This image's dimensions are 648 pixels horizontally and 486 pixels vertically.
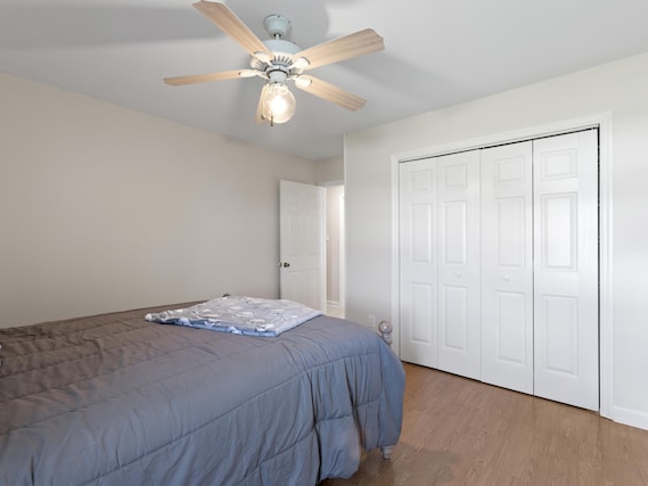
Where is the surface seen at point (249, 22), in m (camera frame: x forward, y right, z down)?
(1.77, -0.39, -1.17)

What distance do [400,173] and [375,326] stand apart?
60.6 inches

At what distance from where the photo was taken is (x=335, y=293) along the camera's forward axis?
582 centimetres

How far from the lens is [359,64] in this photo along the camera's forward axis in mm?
2212

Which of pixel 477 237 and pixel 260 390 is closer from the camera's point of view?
pixel 260 390

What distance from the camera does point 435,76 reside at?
7.99 ft

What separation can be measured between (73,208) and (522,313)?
363 cm

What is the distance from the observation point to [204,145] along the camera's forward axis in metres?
3.49

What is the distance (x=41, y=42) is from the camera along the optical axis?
1.94m

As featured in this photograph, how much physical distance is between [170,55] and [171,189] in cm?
142

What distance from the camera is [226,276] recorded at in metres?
3.68

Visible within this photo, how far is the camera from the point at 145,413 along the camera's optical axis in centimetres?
93

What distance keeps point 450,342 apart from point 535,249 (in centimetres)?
105

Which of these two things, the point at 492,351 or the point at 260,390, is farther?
the point at 492,351

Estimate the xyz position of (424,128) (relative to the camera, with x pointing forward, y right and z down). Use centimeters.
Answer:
(314, 92, -106)

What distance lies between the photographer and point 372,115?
10.3ft

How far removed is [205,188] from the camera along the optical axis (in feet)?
11.5

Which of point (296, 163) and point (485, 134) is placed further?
point (296, 163)

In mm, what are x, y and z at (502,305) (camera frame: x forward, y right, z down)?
(2784, 1443, 508)

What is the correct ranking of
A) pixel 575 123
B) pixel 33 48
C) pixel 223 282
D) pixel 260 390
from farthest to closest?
pixel 223 282, pixel 575 123, pixel 33 48, pixel 260 390

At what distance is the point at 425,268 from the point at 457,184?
0.79 m

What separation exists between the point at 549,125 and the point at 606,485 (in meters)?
2.22

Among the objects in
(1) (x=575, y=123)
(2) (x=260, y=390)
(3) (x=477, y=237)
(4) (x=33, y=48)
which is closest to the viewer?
(2) (x=260, y=390)
